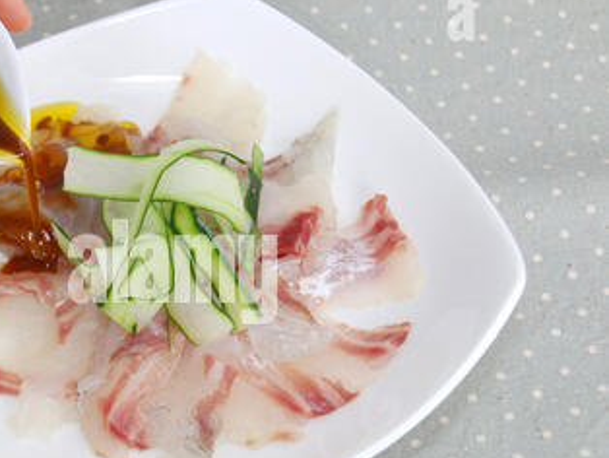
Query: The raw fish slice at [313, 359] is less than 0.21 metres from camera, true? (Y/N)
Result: N
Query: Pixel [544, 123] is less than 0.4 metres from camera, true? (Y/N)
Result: N
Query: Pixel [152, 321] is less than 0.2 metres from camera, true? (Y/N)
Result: N
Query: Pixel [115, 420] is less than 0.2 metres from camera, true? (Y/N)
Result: N
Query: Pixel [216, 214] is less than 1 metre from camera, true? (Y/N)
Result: Y
